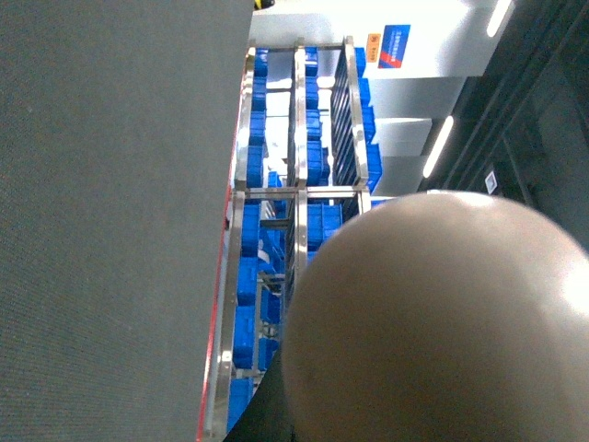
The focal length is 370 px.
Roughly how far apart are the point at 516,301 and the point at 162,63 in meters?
0.480

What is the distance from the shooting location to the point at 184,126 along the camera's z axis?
1.763 feet

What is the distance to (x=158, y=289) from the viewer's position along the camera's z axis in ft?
1.486

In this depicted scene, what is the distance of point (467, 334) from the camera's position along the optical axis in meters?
0.072

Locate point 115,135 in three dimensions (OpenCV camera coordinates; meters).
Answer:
(-0.171, -0.087, 0.342)

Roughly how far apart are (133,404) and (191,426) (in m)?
0.228

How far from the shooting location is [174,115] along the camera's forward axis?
1.627ft

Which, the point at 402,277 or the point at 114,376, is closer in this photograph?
the point at 402,277

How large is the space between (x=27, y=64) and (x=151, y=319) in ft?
0.949

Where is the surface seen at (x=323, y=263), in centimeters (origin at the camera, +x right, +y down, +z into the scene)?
(0.5, 0.8, 9.2)

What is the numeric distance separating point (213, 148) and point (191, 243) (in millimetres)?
207

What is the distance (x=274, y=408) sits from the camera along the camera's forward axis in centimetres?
8.9

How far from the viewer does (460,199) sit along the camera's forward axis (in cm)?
9.2

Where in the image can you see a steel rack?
[299,197]

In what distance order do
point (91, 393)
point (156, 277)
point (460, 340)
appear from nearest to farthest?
point (460, 340)
point (91, 393)
point (156, 277)

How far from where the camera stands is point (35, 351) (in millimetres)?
248

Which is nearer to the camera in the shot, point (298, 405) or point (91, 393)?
point (298, 405)

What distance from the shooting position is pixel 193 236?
59.6 cm
